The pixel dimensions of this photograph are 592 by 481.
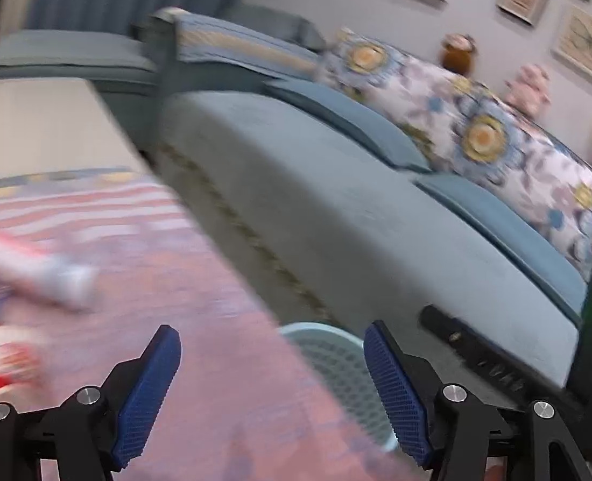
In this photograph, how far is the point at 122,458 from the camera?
5.6cm

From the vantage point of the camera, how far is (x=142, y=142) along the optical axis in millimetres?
1213

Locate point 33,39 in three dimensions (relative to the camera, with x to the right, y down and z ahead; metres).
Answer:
(-1.124, -0.896, 0.895)

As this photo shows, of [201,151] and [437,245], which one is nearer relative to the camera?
[437,245]

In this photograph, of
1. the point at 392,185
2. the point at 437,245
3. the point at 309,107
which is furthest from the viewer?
the point at 309,107

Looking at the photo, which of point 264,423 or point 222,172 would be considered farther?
point 222,172

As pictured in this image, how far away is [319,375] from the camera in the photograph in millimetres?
617

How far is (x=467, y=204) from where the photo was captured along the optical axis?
0.81m

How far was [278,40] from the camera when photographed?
121.4cm

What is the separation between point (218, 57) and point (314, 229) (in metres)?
0.73

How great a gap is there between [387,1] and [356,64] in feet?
1.91

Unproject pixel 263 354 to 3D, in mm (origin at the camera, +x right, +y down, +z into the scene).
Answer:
(-30, 107, 299)

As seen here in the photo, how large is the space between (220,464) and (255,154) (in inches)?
26.77

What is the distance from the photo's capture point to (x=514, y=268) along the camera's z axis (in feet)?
2.29

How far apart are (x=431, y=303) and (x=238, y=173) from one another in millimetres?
548

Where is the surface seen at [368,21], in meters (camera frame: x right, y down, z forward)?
(0.393, -1.119, 1.406)

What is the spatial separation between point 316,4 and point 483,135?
1313mm

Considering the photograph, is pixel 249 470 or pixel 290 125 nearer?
pixel 249 470

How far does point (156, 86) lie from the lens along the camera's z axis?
107.6cm

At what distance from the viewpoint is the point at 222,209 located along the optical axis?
0.88 meters

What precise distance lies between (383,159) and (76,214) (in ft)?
2.67

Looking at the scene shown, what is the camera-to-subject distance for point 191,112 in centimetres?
92.9

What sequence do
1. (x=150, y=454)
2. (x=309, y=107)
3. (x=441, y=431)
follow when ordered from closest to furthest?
(x=441, y=431) → (x=150, y=454) → (x=309, y=107)
